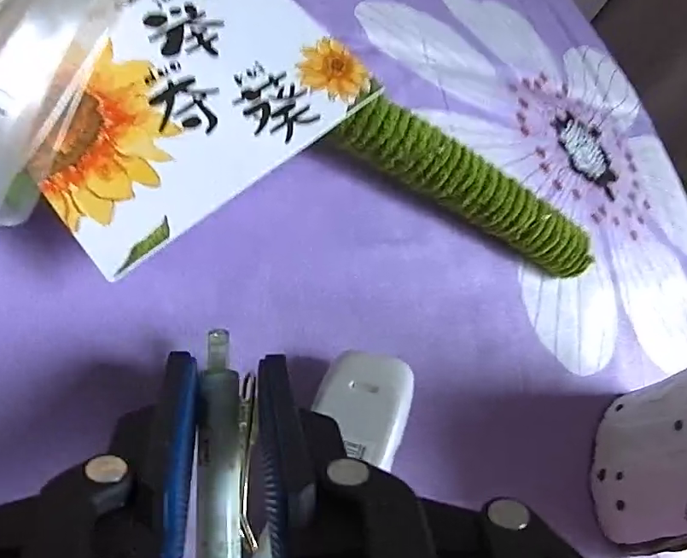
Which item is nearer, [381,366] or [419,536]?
[419,536]

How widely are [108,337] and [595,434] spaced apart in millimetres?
178

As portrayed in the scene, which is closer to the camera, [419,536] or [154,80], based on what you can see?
[419,536]

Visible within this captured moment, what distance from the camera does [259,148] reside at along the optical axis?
0.467 feet

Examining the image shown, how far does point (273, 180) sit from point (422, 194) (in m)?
0.058

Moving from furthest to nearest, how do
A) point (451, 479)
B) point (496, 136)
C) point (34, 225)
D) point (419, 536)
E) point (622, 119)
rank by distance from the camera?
1. point (622, 119)
2. point (496, 136)
3. point (451, 479)
4. point (34, 225)
5. point (419, 536)

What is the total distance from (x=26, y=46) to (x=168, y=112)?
47mm

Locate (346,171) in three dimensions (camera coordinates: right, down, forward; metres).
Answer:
(0.002, -0.038, 0.185)

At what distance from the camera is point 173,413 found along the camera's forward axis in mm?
95

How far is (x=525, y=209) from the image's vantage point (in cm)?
18.6

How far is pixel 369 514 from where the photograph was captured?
0.240 ft

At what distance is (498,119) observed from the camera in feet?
0.774

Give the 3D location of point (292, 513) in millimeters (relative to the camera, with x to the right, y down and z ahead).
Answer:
(-7, 37, 77)

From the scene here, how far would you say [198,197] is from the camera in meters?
0.130

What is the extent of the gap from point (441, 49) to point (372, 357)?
17.6cm

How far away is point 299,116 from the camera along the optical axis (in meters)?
0.151

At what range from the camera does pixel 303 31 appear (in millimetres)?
161

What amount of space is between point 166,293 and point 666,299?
244mm

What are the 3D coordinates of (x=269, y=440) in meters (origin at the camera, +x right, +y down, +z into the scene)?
(-0.013, 0.031, 0.098)

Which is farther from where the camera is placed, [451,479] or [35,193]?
[451,479]

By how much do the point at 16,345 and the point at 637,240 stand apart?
278 mm

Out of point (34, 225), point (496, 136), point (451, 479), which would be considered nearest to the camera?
point (34, 225)

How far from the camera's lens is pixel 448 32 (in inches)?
9.99
